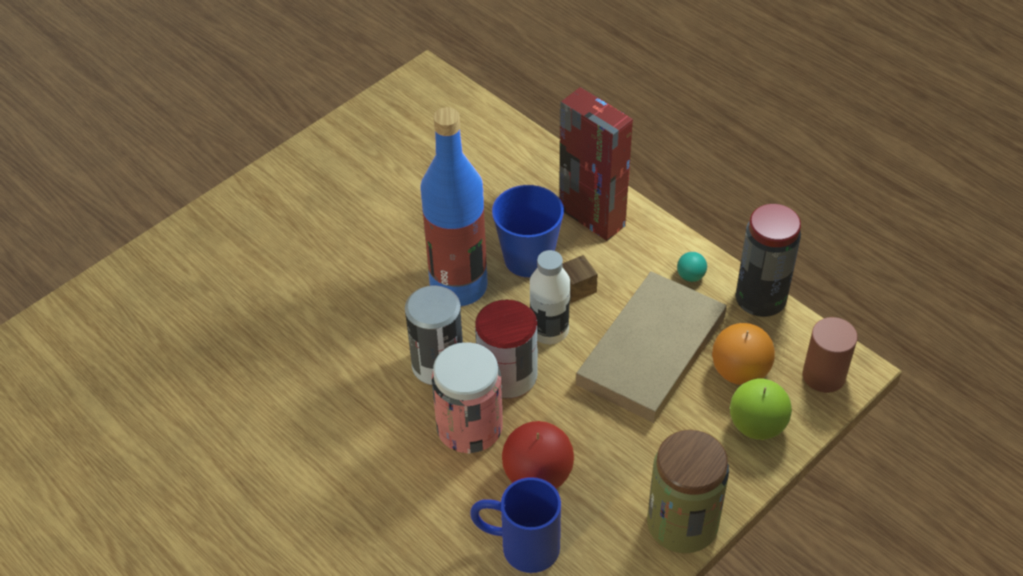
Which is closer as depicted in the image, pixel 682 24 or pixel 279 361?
pixel 279 361

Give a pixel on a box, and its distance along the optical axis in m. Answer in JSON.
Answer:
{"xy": [650, 346], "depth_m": 1.722}

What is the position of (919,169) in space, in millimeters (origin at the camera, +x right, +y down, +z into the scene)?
(920, -268, 3123)

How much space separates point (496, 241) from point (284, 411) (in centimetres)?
37.8

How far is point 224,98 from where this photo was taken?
10.874 ft

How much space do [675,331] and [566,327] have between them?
0.14 m

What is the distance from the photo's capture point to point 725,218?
9.963 ft

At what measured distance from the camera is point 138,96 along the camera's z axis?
3323mm

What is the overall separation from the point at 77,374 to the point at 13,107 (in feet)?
5.82

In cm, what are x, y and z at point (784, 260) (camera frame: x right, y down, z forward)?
(33.4, -3.4, 169.2)

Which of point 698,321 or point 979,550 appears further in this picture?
point 979,550

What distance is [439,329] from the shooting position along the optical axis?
1.63 meters

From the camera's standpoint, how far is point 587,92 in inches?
69.47

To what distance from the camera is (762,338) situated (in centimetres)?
167.6

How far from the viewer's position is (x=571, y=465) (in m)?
1.59

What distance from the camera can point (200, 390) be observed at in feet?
5.65

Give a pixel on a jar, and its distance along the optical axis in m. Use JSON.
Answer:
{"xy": [467, 398], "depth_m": 1.569}

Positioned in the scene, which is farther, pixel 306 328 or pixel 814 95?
pixel 814 95

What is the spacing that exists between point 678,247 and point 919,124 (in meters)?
1.57
